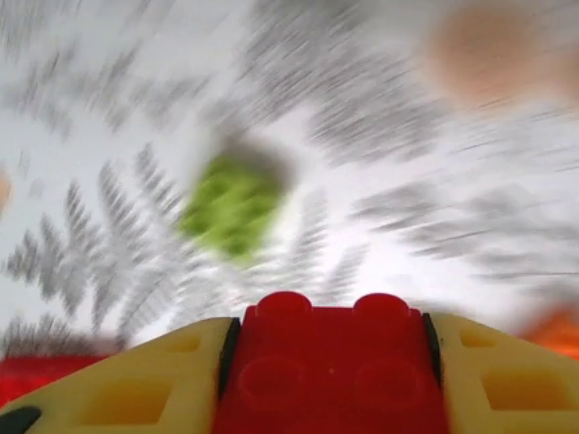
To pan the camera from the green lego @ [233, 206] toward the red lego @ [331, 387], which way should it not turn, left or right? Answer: Left.
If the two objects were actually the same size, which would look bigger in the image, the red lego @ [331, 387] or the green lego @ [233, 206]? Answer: The red lego.
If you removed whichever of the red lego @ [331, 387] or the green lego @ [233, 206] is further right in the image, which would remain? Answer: The green lego.
